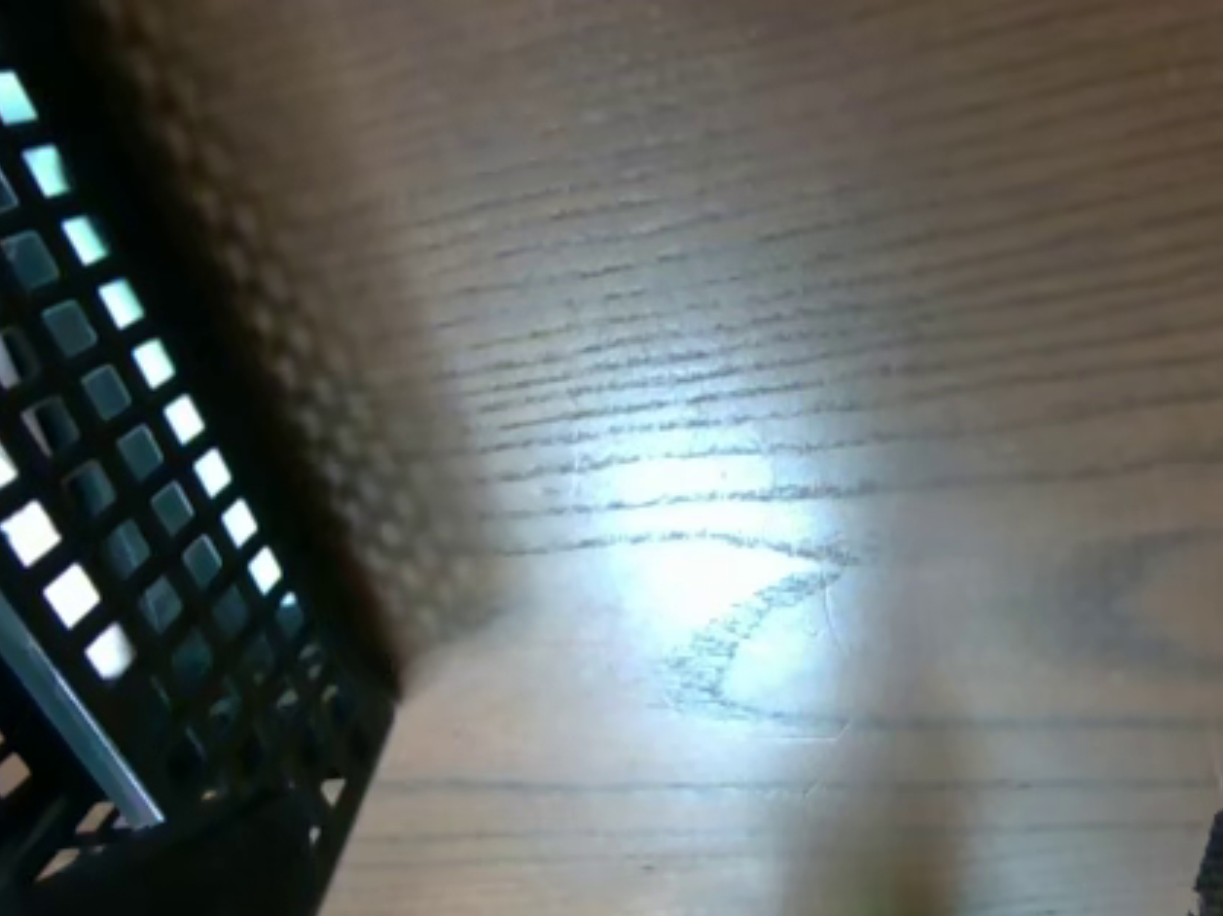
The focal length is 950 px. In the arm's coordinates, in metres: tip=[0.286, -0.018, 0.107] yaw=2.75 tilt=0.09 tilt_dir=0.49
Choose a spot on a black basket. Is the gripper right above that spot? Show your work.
Black basket: at (97, 657)
Spot straight below the gripper: (782, 411)
Error right in the picture ≈ -0.112 m
Error up in the picture ≈ -0.018 m
Picture right, in the arm's axes = (cos(yaw), sin(yaw)) = (cos(2.75), sin(2.75)) = (-0.924, 0.382)
Picture up, in the arm's axes = (-sin(yaw), cos(yaw)) = (-0.382, -0.924)
Move = error right × picture right + error up × picture up = -0.112 × (-0.924, 0.382) + (-0.018) × (-0.382, -0.924) = (0.110, -0.026) m
New position = tip + move = (0.286, -0.018) + (0.110, -0.026) = (0.396, -0.044) m
Length of the move = √(0.110² + (-0.026)²) = 0.113 m
Lined up (within 0.02 m)? 0.113 ≥ 0.02, so no
